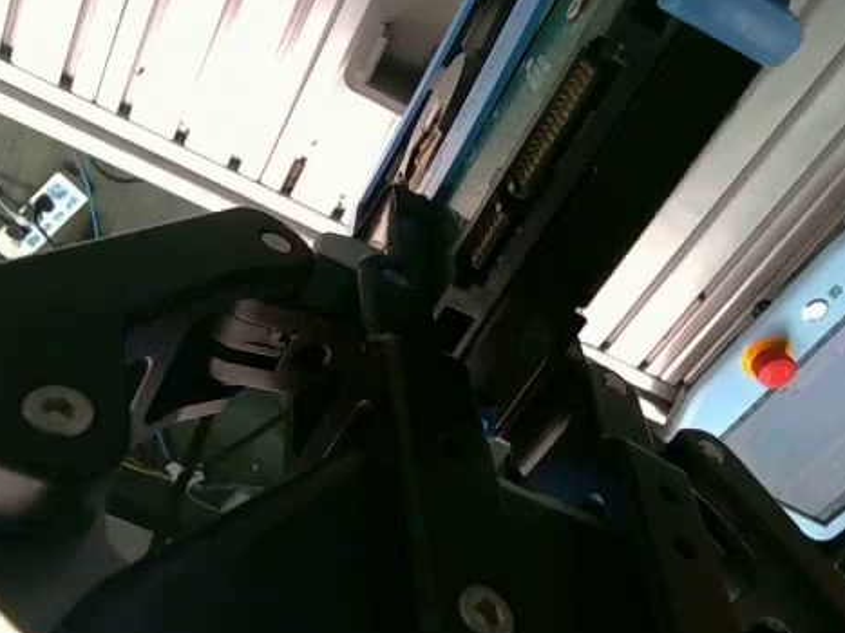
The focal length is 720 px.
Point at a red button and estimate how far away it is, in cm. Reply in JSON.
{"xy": [775, 368], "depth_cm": 52.1}
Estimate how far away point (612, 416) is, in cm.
11.5
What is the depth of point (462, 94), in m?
0.192
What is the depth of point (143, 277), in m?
0.091
